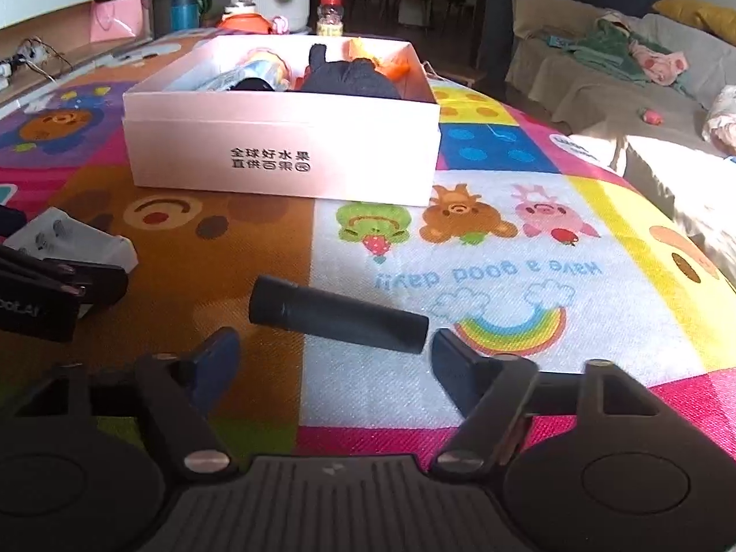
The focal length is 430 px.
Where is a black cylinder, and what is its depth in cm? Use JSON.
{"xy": [287, 305], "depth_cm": 17.2}
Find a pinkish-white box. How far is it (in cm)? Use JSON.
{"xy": [233, 141], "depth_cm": 25.0}
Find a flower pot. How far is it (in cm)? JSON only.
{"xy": [271, 3], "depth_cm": 112.7}
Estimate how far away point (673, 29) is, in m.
1.23
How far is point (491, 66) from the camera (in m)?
2.00
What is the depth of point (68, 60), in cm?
178.9
